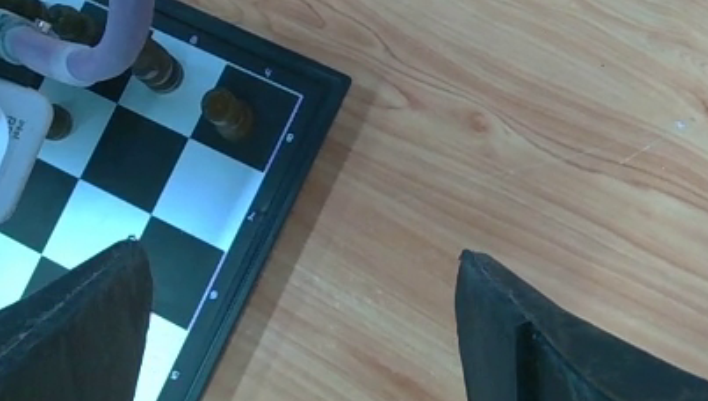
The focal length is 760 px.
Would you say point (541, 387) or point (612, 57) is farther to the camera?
point (612, 57)

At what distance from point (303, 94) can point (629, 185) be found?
14.1cm

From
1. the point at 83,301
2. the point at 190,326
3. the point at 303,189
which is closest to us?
the point at 83,301

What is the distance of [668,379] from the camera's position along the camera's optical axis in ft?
0.277

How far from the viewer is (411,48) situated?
0.329m

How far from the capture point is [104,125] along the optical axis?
0.316 meters

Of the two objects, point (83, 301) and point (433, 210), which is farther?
point (433, 210)

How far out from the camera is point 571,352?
9.2cm

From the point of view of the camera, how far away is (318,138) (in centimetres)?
30.8

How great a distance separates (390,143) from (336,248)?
5.1 cm

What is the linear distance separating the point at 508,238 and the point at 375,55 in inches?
3.84

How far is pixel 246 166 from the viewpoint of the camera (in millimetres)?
309

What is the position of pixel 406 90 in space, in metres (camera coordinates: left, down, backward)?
(-0.023, -0.048, -0.327)

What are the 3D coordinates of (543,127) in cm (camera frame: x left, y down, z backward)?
(-8.0, -3.1, -32.1)

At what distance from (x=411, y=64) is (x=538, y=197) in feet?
0.258

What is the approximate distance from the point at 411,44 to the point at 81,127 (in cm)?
14.7

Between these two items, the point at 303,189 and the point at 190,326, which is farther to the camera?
the point at 303,189

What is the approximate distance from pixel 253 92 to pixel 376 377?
0.423 feet

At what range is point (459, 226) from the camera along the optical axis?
12.60 inches

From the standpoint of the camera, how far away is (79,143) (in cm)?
31.6

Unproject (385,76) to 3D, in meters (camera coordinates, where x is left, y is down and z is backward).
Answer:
(-0.014, -0.054, -0.329)

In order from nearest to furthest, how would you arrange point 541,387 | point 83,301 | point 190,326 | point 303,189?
1. point 541,387
2. point 83,301
3. point 190,326
4. point 303,189

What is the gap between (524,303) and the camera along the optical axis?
110mm
